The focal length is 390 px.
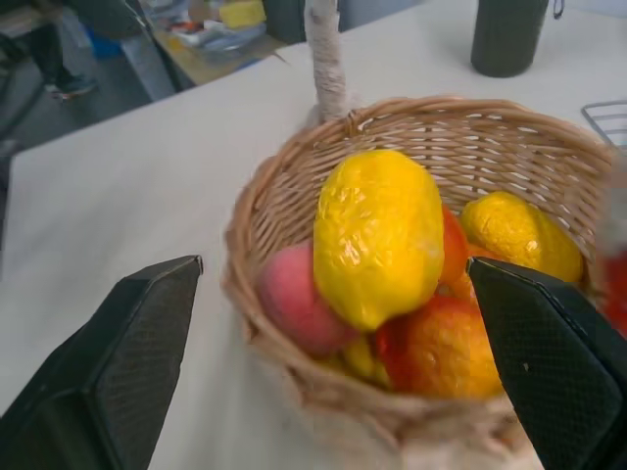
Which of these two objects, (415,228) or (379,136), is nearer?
(415,228)

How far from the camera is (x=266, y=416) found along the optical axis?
0.22 metres

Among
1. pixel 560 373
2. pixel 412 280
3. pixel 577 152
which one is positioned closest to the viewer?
pixel 560 373

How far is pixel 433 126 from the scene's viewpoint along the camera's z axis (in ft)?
0.81

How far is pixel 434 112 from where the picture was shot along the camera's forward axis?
238 millimetres

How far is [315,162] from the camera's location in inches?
9.41

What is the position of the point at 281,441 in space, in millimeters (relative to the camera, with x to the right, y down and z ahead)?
(-15, 113, 210)

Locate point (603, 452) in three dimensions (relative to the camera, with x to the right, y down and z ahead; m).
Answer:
(0.046, 0.034, 0.059)

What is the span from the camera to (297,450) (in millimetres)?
205

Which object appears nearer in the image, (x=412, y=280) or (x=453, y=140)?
(x=412, y=280)

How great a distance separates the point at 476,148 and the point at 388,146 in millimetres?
56

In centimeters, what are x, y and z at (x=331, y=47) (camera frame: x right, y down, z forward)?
(1.2, -10.1, 20.8)

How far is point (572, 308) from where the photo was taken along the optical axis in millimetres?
68

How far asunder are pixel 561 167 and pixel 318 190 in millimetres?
140

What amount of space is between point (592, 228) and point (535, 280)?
6.63 inches

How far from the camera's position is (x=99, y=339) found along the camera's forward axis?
6.1 centimetres

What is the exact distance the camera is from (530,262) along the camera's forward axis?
209 millimetres

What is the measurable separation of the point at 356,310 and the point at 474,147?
0.520 feet

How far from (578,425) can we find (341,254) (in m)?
0.09

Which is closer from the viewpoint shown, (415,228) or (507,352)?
(507,352)

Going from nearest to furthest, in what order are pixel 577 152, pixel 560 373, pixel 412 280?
1. pixel 560 373
2. pixel 412 280
3. pixel 577 152

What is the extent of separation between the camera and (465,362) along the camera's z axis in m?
0.14
